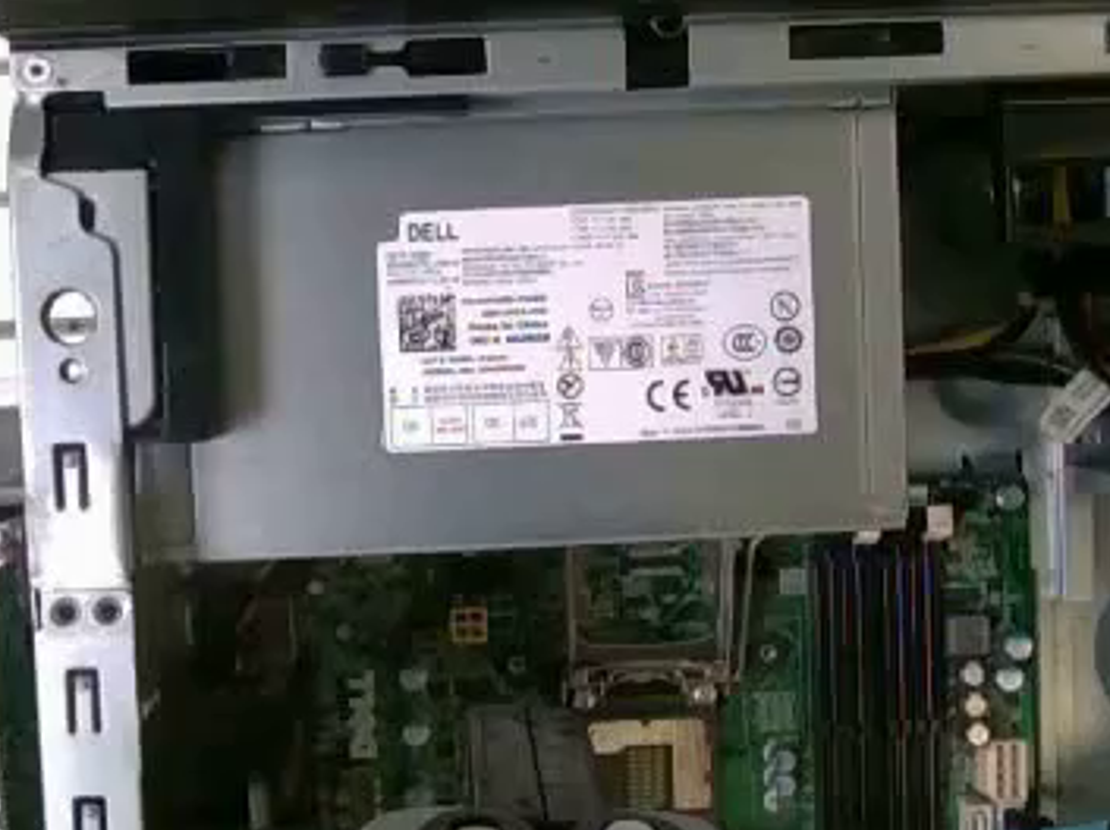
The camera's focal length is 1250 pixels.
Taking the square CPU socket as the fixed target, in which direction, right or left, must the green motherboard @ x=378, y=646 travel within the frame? Right.
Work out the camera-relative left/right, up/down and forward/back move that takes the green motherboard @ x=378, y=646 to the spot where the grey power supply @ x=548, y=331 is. Right 37 millimetres, up 84 millimetres and back 146 millimetres.
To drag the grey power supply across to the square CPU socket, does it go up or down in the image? Down.
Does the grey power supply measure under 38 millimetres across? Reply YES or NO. NO.
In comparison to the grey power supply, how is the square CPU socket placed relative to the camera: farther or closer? Farther.
